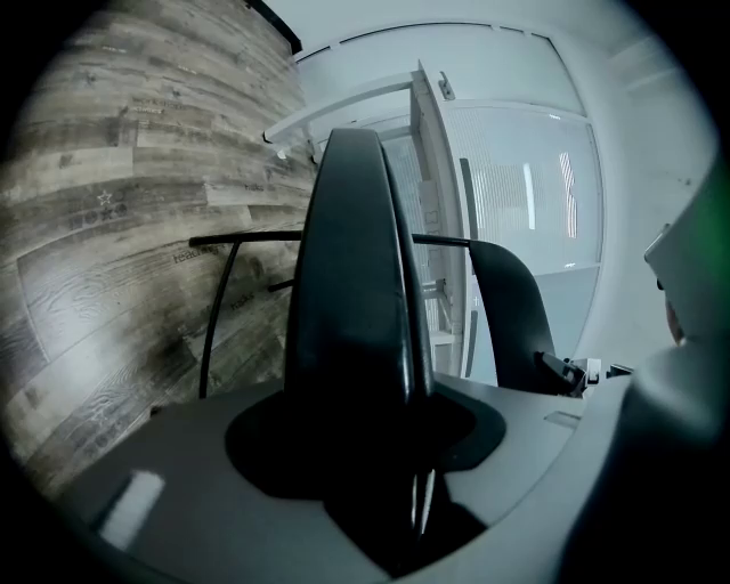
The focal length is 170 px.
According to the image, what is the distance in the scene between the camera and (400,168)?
952mm

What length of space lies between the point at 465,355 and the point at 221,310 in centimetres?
103.2

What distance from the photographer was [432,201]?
34.42 inches

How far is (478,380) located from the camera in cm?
149.6

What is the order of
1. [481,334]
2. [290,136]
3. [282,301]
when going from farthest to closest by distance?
[481,334] → [290,136] → [282,301]

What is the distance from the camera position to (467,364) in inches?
56.98

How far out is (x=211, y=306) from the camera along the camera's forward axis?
0.40 metres

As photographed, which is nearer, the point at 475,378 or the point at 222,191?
the point at 222,191

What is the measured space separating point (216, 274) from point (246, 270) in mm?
119

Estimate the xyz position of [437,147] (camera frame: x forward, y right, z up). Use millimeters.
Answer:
(472, 263, 495)

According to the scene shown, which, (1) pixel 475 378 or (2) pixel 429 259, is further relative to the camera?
(1) pixel 475 378

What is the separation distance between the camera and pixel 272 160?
65.0 centimetres

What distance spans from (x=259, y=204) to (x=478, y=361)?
6.670 ft

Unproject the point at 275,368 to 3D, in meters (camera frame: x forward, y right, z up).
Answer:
(0.589, -0.336, -0.311)

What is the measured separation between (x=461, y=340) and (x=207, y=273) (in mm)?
1018

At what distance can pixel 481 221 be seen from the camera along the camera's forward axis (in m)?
1.00

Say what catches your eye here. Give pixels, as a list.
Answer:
- thin black frame tube [220, 295]

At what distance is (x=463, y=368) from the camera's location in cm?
79.4
